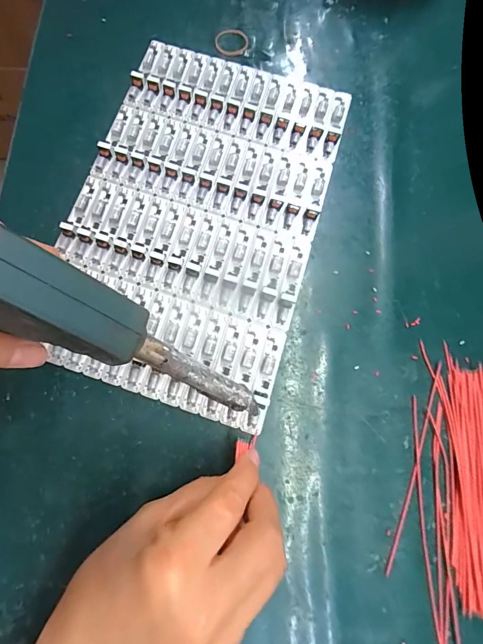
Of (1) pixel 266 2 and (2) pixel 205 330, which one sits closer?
(2) pixel 205 330

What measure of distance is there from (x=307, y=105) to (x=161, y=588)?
0.341m

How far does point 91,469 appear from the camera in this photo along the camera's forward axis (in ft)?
0.854

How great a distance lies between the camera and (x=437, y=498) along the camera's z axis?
280 millimetres

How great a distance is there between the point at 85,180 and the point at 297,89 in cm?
20.5

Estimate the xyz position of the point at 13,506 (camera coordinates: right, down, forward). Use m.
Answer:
(-0.151, 0.119, 0.249)

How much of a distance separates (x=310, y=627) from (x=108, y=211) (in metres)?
0.314

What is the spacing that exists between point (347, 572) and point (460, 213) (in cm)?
27.8

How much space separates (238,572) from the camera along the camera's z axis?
193 mm

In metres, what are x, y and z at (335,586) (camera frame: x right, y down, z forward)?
(0.058, 0.164, 0.269)

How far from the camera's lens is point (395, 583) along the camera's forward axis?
0.273 m

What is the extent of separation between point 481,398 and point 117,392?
10.12 inches

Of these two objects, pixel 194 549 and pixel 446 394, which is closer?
pixel 194 549

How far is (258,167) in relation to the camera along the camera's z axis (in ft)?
0.958

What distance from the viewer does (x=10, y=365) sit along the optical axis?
0.184m

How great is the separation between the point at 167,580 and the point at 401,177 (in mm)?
317

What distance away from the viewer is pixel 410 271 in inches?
11.72

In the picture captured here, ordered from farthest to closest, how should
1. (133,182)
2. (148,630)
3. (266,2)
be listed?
(266,2)
(133,182)
(148,630)

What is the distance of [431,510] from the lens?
27.8 centimetres

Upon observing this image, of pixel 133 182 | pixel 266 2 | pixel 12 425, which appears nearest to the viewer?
pixel 12 425

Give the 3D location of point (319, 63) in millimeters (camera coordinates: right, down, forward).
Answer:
(74, -244, 315)

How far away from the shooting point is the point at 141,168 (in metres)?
0.285

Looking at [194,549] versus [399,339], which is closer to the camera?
[194,549]
